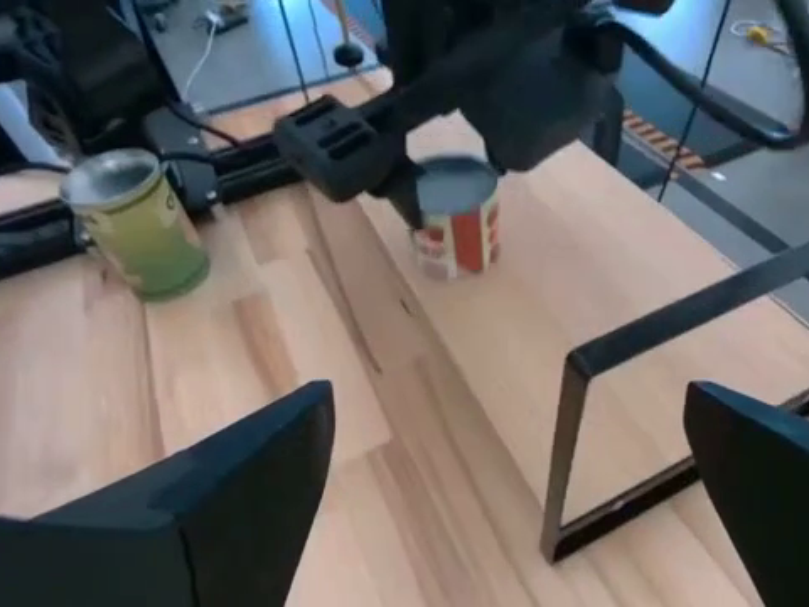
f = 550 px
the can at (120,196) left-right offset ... 24.7 centimetres to the left.
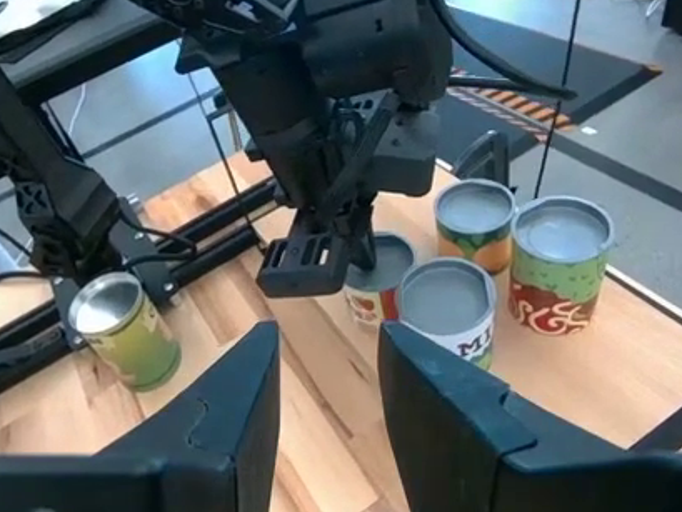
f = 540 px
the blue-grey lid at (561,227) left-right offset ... 18.3 centimetres to the right.
